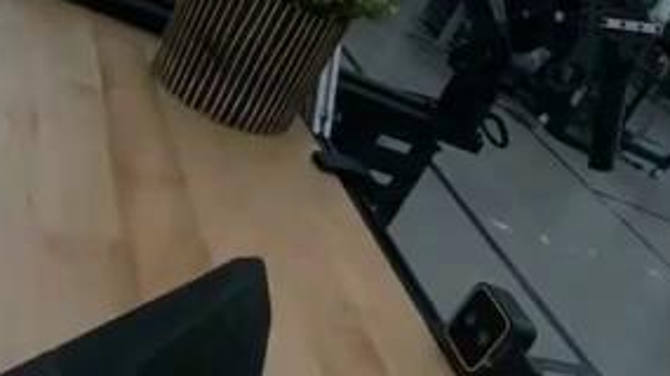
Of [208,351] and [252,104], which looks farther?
[252,104]

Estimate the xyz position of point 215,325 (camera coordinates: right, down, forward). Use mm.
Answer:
(-13, 15, 90)

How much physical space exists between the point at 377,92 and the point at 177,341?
821 mm

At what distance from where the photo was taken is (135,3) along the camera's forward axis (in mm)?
744

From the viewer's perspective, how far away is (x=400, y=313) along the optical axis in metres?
0.530

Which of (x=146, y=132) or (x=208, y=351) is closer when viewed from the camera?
(x=208, y=351)

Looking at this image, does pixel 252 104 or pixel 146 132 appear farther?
pixel 252 104

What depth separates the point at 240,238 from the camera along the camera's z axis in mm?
511

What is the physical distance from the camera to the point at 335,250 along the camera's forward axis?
56.2 cm

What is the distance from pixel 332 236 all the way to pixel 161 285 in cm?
17.4

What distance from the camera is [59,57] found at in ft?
2.012

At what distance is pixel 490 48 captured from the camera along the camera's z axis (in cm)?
84.0

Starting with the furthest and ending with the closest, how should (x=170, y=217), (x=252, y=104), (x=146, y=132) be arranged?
(x=252, y=104) → (x=146, y=132) → (x=170, y=217)

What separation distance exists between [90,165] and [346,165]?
0.248m

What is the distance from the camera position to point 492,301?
0.486 metres

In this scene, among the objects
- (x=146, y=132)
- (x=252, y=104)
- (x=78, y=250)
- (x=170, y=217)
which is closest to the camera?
(x=78, y=250)

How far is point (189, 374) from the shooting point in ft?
0.279

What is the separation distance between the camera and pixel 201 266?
0.463m

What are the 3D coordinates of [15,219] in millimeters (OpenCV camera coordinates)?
(-158, 16, 421)

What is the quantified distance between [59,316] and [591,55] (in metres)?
0.566

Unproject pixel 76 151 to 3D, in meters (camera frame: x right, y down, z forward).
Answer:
(-0.156, -0.023, 0.507)

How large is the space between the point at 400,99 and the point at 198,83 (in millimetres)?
331

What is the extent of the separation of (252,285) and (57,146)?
1.415 ft
